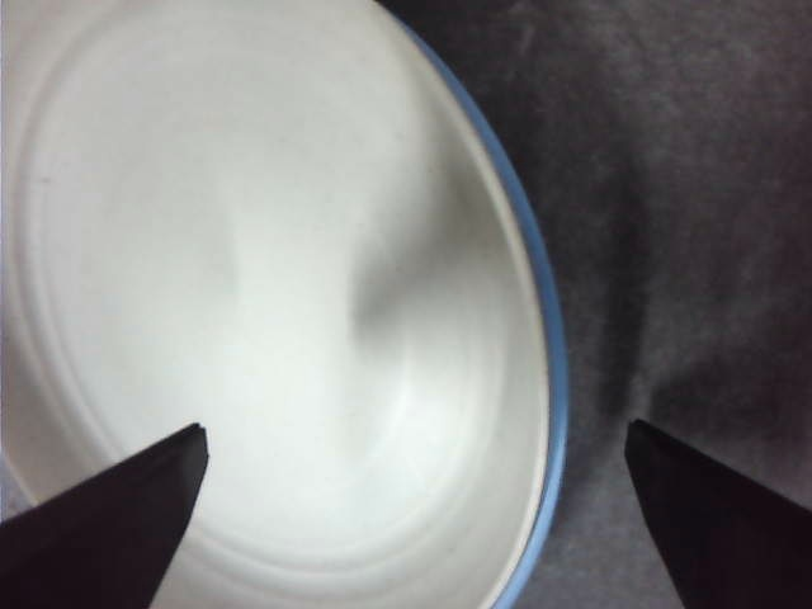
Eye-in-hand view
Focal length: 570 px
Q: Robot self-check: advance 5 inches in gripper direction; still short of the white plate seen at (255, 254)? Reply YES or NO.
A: NO.
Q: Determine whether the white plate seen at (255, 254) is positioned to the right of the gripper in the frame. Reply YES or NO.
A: NO.
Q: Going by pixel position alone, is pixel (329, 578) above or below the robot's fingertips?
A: Below.
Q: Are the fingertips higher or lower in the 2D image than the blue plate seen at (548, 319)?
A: Lower.
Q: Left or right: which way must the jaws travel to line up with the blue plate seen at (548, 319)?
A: Right.
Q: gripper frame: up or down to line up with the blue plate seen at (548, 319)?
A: Up.
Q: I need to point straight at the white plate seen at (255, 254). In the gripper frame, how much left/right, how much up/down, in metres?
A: 0.048 metres to the left, then 0.025 metres up.
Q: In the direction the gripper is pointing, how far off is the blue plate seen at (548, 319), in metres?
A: 0.010 metres.
